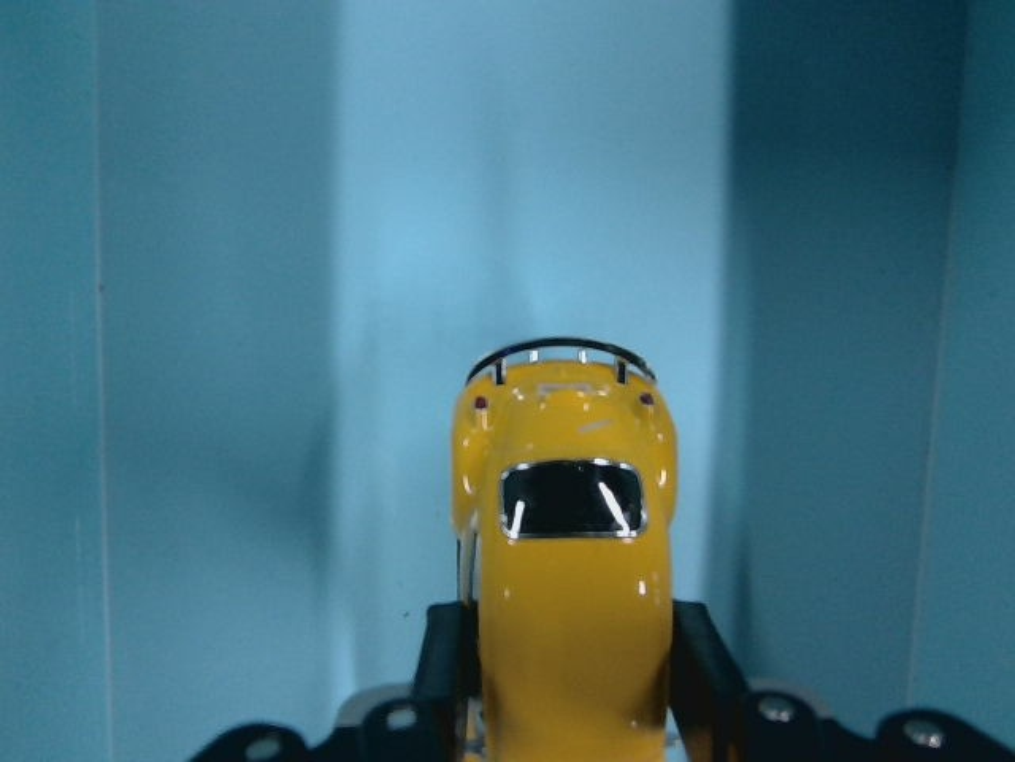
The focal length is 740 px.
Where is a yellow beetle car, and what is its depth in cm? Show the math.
Pixel: (565, 435)
Edge pixels: (460, 550), (668, 550)
Size in pixels = 668 - 460 = 208 px
Actual size ≈ 4.1 cm
Depth = focal length × actual size / size in pixels = 740 × 4.1 / 208 = 14.6 cm
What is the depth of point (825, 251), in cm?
19.6
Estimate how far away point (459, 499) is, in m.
0.15
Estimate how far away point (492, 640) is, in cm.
13.1
